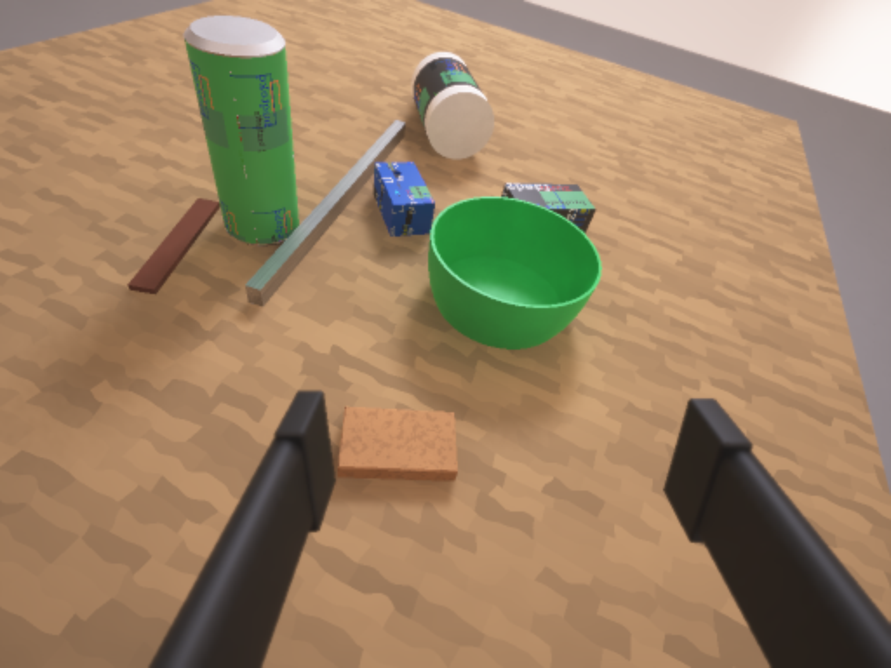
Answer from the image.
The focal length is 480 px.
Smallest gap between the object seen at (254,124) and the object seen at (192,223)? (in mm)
12
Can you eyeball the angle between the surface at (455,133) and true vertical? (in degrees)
0
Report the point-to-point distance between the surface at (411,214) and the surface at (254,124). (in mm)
129
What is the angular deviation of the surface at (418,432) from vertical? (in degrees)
90
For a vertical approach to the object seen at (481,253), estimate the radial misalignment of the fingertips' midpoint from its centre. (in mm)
209
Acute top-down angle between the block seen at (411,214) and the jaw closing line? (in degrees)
70
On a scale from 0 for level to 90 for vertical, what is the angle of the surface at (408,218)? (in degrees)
90
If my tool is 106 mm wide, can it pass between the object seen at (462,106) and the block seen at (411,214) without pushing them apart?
Nope
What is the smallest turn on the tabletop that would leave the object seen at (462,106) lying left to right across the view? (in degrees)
78
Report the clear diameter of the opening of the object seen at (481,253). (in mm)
112
